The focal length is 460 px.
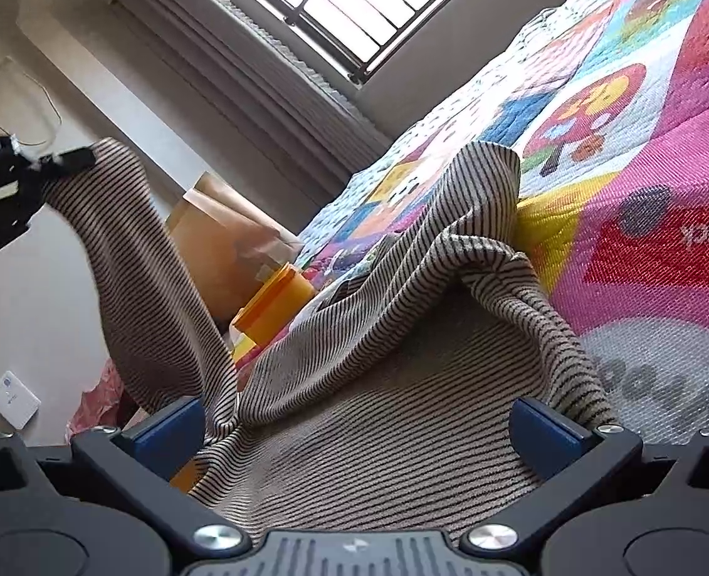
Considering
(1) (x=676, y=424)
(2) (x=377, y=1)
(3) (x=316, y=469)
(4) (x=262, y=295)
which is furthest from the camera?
(2) (x=377, y=1)

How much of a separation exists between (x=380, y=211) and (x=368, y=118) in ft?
5.75

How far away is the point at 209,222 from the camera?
1.15 m

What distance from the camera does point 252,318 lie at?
63.1cm

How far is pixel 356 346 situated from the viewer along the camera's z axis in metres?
0.28

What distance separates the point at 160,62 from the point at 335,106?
1105 millimetres

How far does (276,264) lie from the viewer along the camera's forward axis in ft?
3.95

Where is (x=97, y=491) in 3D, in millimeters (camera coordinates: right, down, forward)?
(-46, 36, 69)

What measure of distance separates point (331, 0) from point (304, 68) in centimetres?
39.8

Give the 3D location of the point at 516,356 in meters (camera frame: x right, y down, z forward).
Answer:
(0.065, 0.028, 0.178)

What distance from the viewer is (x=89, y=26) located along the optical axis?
2053 millimetres

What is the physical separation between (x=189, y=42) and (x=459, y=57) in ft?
4.76

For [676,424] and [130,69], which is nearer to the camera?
[676,424]

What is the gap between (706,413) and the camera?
0.09m

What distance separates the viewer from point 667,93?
0.23 metres

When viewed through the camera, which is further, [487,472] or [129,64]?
[129,64]

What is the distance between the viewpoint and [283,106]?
2.30 metres
